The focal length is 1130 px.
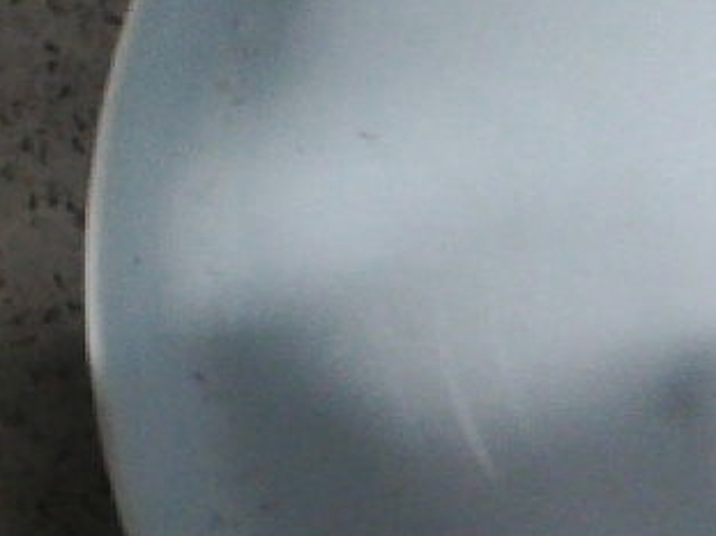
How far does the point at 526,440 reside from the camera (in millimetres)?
142

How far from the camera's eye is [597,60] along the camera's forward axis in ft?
0.48

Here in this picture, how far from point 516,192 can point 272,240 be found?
0.104 feet

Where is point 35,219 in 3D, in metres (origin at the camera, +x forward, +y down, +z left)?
(0.140, -0.006, 0.040)

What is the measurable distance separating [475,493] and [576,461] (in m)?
0.01

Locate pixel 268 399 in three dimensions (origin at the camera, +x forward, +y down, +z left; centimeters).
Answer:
(14.0, 1.6, 1.1)

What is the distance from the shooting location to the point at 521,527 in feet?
0.46

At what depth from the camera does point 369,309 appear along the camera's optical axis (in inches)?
5.58

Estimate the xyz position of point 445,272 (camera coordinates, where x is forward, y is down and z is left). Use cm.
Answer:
(14.3, 0.1, -1.1)

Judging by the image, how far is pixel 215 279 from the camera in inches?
5.52

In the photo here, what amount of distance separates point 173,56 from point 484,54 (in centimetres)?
3.9

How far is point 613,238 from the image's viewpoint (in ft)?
0.47

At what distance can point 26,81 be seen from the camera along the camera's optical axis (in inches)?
5.53

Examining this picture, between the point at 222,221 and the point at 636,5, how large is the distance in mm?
60

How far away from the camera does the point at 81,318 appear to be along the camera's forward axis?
139 millimetres

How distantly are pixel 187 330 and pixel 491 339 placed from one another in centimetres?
3.8

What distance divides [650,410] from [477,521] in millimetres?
26

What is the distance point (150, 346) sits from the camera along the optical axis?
138mm
